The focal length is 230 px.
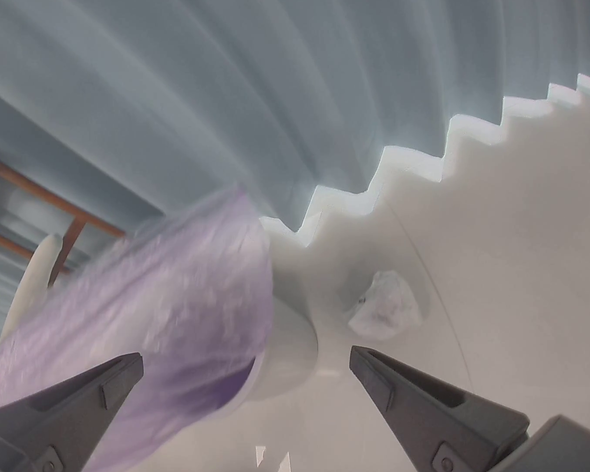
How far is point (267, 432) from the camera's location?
36.2 centimetres

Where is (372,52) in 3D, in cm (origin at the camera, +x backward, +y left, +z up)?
(-32.0, -14.3, 30.3)

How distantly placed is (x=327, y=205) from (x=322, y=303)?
10.23 inches

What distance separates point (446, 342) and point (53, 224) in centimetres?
92.6

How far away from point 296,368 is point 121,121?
1.672 ft

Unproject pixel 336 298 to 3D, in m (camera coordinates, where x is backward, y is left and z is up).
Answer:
(-0.468, -0.090, -0.130)

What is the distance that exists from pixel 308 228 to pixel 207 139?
1.109ft

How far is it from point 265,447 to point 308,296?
1.098 ft

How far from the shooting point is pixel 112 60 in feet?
0.676

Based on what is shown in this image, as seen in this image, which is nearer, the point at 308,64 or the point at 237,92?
the point at 308,64

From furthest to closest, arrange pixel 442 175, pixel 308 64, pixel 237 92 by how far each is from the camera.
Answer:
pixel 442 175 → pixel 237 92 → pixel 308 64

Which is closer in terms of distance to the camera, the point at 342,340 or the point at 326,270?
the point at 342,340

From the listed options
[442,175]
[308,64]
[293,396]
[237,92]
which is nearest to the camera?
[308,64]

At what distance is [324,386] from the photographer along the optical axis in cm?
38.2

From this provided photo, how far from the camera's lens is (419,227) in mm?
471

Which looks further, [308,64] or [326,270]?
[326,270]

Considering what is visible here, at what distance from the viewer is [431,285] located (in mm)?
405

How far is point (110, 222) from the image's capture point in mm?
432

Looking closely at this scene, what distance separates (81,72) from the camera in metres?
0.209

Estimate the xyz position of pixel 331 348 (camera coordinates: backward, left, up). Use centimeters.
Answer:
(-41.8, -7.8, -21.7)

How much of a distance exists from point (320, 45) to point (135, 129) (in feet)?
1.102

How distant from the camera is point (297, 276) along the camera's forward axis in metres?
0.533

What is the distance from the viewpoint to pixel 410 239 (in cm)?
46.8
